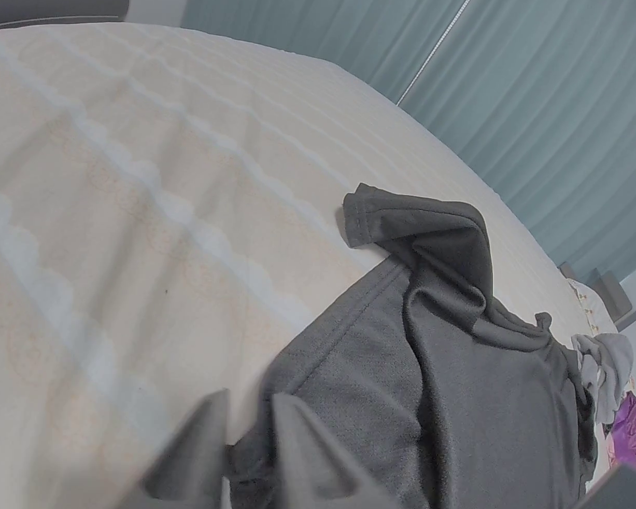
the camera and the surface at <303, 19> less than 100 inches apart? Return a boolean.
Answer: true
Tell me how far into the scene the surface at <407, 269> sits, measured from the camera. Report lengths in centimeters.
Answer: ~20.4 centimeters
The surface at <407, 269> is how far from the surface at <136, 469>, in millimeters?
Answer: ~199 millimeters
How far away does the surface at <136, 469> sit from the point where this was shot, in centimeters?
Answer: ~5.4 centimeters
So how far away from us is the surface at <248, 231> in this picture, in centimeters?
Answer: ~14.0 centimeters
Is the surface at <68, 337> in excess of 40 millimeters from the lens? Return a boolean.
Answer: true
